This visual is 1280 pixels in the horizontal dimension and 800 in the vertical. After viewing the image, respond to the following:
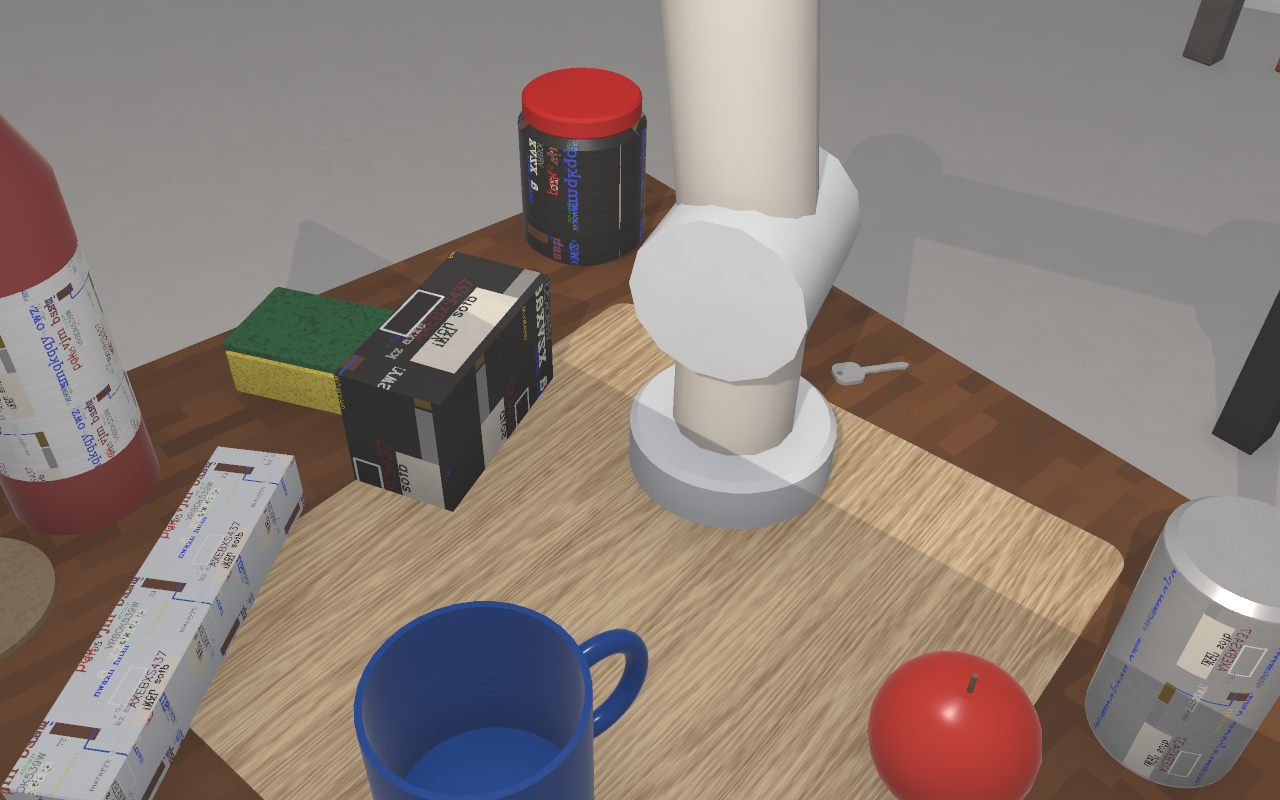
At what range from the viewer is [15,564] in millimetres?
571

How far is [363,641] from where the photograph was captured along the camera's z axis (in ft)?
1.778

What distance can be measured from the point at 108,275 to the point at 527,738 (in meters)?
1.777

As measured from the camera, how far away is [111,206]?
7.105ft

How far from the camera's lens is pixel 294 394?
26.26 inches

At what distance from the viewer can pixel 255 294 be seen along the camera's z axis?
195.5cm

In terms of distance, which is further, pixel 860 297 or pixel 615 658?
pixel 860 297

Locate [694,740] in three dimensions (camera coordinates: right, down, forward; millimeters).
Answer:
(24, 153, 504)

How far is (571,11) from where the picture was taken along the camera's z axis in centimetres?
294.0

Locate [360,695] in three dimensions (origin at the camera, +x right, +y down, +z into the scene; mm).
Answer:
(-103, 109, 415)

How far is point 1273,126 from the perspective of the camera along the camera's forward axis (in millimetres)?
2516

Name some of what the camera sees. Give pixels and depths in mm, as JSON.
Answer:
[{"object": "jar", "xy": [582, 165], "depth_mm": 735}, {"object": "mug", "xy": [488, 706], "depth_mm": 492}]

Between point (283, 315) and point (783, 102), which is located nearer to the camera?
point (783, 102)

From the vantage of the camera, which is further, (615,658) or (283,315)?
(283,315)

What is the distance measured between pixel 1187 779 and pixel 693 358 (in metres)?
0.286

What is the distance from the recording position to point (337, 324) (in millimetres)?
673

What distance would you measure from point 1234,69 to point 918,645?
8.941ft

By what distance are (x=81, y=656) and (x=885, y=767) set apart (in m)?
0.375
